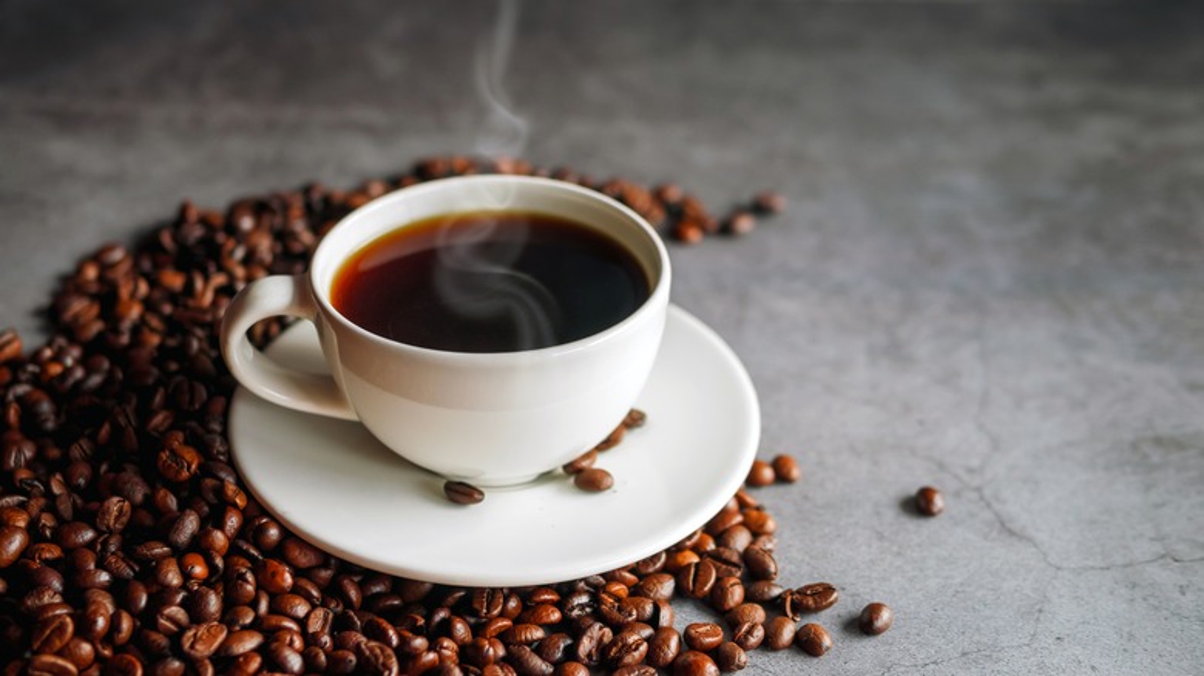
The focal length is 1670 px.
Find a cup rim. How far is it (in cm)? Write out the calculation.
Pixel: (497, 357)
Endpoints: (306, 270), (670, 273)
Size in the image = sqrt((670 - 306)^2 + (273 - 270)^2) = 364 px
Real size ≈ 9.4 cm
Distance = focal length * real size / size in the image = 1670 * 9.4 / 364 = 43.1 cm
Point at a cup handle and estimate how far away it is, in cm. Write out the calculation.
Pixel: (263, 365)
Endpoints: (247, 284), (311, 412)
Size in the image = sqrt((311 - 247)^2 + (412 - 284)^2) = 143 px
Real size ≈ 3.8 cm
Distance = focal length * real size / size in the image = 1670 * 3.8 / 143 = 44.4 cm
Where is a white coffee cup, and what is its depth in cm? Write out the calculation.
Pixel: (462, 386)
Endpoints: (221, 346), (659, 343)
Size in the image = sqrt((659 - 221)^2 + (346 - 343)^2) = 438 px
Real size ≈ 11.2 cm
Distance = focal length * real size / size in the image = 1670 * 11.2 / 438 = 42.7 cm
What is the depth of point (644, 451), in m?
0.46
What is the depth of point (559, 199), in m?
0.48
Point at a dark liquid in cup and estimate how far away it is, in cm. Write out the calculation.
Pixel: (491, 283)
Endpoints: (331, 289), (645, 280)
Size in the image = sqrt((645 - 331)^2 + (289 - 280)^2) = 314 px
Real size ≈ 8.7 cm
Distance = focal length * real size / size in the image = 1670 * 8.7 / 314 = 46.3 cm
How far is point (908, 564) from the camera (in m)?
0.47
